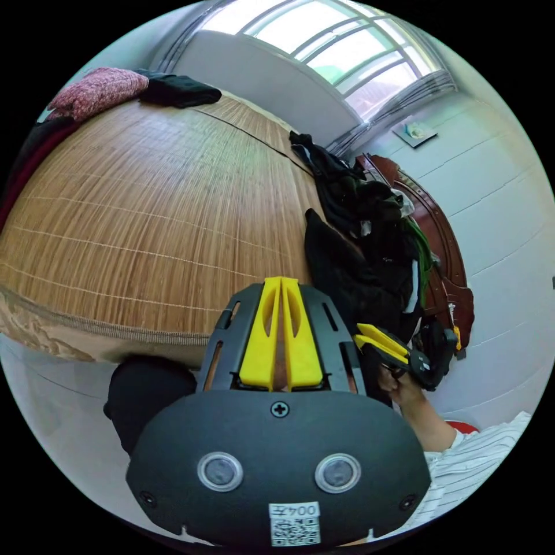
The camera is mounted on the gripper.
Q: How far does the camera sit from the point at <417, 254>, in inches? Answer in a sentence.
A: The point at <417, 254> sits 30.4 inches from the camera.
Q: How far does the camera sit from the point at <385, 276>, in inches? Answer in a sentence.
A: The point at <385, 276> sits 30.0 inches from the camera.
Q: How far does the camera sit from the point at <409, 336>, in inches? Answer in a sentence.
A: The point at <409, 336> sits 32.1 inches from the camera.
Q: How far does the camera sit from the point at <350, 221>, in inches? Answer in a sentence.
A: The point at <350, 221> sits 28.8 inches from the camera.
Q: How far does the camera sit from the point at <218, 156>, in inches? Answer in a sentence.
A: The point at <218, 156> sits 14.9 inches from the camera.
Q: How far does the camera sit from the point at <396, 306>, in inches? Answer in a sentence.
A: The point at <396, 306> sits 26.4 inches from the camera.
